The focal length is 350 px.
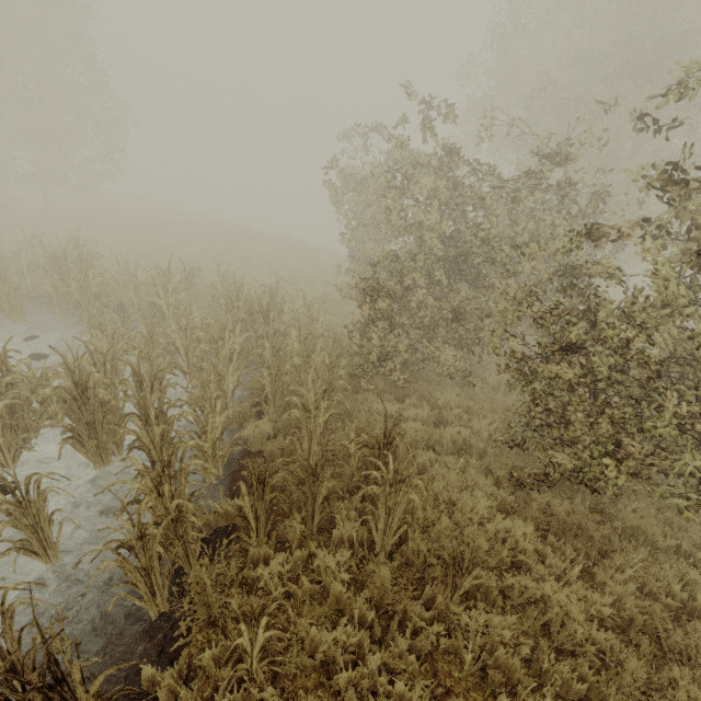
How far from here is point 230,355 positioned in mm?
7316

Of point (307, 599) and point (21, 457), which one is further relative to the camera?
point (21, 457)

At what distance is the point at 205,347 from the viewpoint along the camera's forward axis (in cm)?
688

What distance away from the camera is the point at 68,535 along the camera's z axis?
457 cm

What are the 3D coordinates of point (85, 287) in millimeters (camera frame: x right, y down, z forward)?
(-7004, -1668, 9281)

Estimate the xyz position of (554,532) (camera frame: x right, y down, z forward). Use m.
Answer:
(2.92, 2.61, 5.01)

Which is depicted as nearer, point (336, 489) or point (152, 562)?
point (152, 562)

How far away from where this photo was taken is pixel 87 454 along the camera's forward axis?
5.23 m

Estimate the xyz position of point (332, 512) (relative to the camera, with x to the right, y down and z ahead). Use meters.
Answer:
(-0.24, 2.13, 4.61)

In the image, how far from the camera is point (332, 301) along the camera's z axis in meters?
13.5

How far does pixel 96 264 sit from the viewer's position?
412 inches

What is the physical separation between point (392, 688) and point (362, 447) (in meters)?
2.52

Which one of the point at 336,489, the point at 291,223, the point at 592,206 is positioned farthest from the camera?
the point at 291,223

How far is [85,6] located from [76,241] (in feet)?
61.6

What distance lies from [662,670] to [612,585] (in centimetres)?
77

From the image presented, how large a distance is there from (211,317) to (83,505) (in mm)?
5983

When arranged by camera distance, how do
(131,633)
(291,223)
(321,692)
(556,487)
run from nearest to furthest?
(321,692) → (131,633) → (556,487) → (291,223)

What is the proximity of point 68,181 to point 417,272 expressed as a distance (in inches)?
1226

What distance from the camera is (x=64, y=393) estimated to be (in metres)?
4.97

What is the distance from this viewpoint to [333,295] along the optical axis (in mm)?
14117

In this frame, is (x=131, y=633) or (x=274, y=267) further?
(x=274, y=267)

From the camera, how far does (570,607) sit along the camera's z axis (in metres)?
3.69
